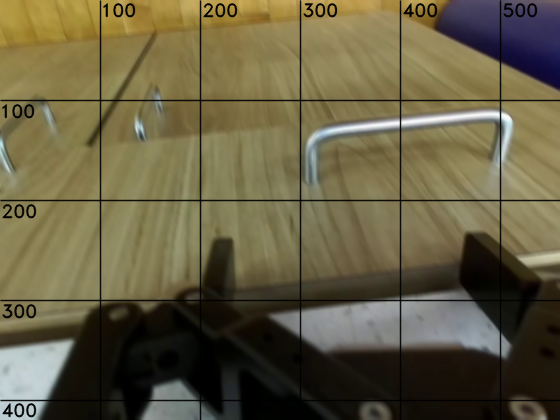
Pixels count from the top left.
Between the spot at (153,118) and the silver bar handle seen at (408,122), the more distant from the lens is the spot at (153,118).
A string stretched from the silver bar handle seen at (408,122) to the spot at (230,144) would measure 12.0 cm.
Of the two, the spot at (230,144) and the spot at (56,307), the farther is the spot at (230,144).
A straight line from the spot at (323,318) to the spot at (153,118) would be 34.8 cm long.
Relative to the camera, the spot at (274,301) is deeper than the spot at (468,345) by 3.5 cm.
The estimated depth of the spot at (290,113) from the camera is 43.3 cm.
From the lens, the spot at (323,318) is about 16.0 cm away.
